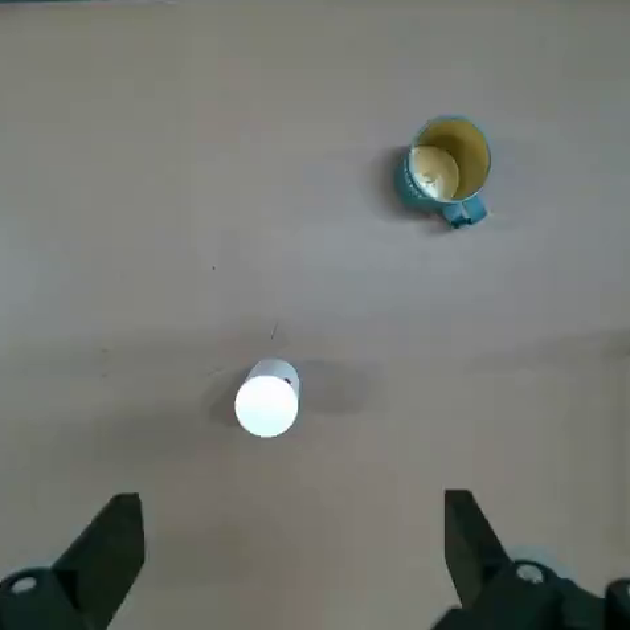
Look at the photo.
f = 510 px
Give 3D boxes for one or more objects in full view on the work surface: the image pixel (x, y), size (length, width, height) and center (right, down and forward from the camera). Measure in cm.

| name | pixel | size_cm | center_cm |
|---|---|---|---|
| white cylinder | [266, 404] | [6.4, 5.5, 10.8] | [-4.5, 7.7, 52.7] |
| blue mug | [454, 142] | [9.1, 8.8, 9.1] | [13.1, -14.6, 52.3] |

